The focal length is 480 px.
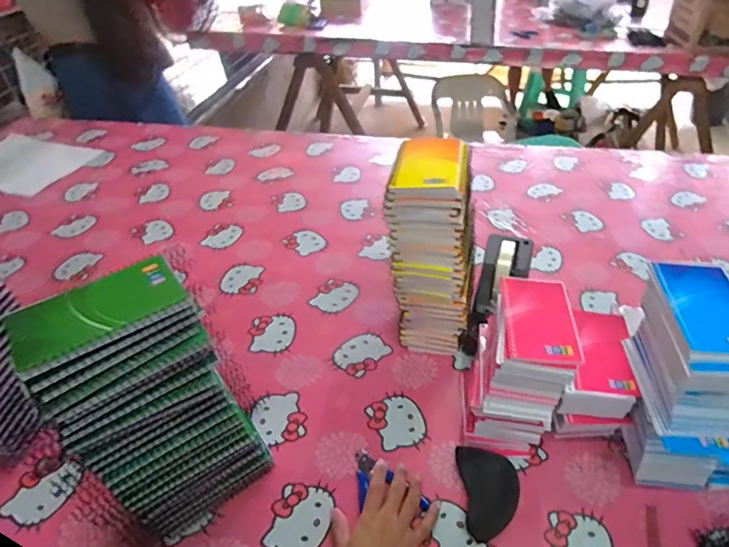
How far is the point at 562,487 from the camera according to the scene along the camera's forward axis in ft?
1.83

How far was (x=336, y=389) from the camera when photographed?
2.295 feet

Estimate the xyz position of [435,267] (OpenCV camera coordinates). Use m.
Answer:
(0.095, -0.008, 0.623)

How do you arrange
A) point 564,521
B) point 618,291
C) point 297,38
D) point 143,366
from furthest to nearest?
1. point 297,38
2. point 618,291
3. point 564,521
4. point 143,366

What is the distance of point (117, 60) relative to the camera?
155.1 cm

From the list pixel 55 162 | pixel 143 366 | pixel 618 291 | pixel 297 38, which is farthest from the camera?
pixel 297 38

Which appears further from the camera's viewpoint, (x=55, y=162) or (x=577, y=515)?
(x=55, y=162)

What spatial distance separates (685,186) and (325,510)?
1.02m

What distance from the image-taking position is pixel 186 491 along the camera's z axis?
0.55 m

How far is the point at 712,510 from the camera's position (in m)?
0.52

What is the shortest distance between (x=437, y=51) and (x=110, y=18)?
117.1cm

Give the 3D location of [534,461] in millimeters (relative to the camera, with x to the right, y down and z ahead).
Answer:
(216, 239, 585)

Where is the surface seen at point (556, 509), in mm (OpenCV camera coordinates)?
(227, 278, 540)

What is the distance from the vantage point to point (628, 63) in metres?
1.79

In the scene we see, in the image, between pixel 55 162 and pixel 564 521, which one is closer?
pixel 564 521

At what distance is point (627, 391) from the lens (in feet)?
1.71

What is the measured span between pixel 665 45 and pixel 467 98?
1.05m

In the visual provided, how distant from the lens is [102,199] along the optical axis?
3.735 feet

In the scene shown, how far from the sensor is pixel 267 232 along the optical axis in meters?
1.01

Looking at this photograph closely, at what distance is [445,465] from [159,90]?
159.4 cm

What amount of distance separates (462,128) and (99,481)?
2.47 meters

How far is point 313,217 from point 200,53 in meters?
1.63

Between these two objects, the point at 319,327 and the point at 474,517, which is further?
the point at 319,327
